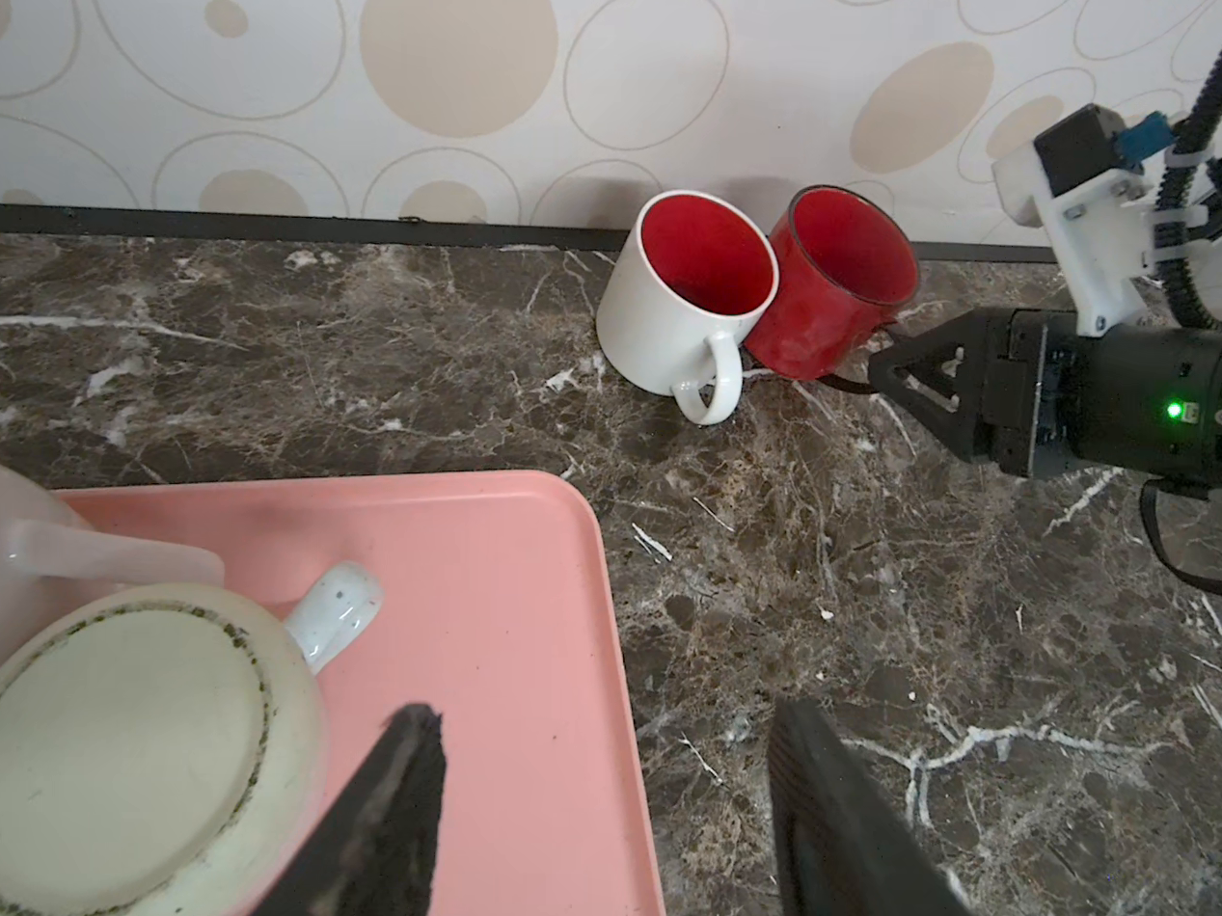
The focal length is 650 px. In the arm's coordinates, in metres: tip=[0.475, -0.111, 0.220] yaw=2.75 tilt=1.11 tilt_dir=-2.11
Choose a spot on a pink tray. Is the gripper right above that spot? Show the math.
Pink tray: at (510, 554)
Spot straight below the gripper: (449, 829)
Error right in the image ≈ 0.015 m
Error up in the image ≈ 0.103 m
Image right, in the arm's axes = (cos(yaw), sin(yaw)) = (cos(2.75), sin(2.75)) = (-0.924, 0.382)
Image up, in the arm's axes = (-sin(yaw), cos(yaw)) = (-0.382, -0.924)
Move = error right × image right + error up × image up = 0.015 × (-0.924, 0.382) + 0.103 × (-0.382, -0.924) = (-0.053, -0.089) m
Target = tip + move = (0.475, -0.111) + (-0.053, -0.089) = (0.422, -0.200) m
Distance to move = √((-0.053)² + (-0.089)²) = 0.104 m
Lined up (within 0.02 m)? 0.104 ≥ 0.02, so no
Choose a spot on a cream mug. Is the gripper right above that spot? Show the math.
Cream mug: at (121, 753)
Spot straight below the gripper: (449, 829)
Error right in the image ≈ -0.093 m
Error up in the image ≈ 0.009 m
Image right, in the arm's axes = (cos(yaw), sin(yaw)) = (cos(2.75), sin(2.75)) = (-0.924, 0.382)
Image up, in the arm's axes = (-sin(yaw), cos(yaw)) = (-0.382, -0.924)
Move = error right × image right + error up × image up = -0.093 × (-0.924, 0.382) + 0.009 × (-0.382, -0.924) = (0.082, -0.044) m
Target = tip + move = (0.475, -0.111) + (0.082, -0.044) = (0.557, -0.155) m
Distance to move = √(0.082² + (-0.044)²) = 0.093 m
Lined up (within 0.02 m)? 0.093 ≥ 0.02, so no
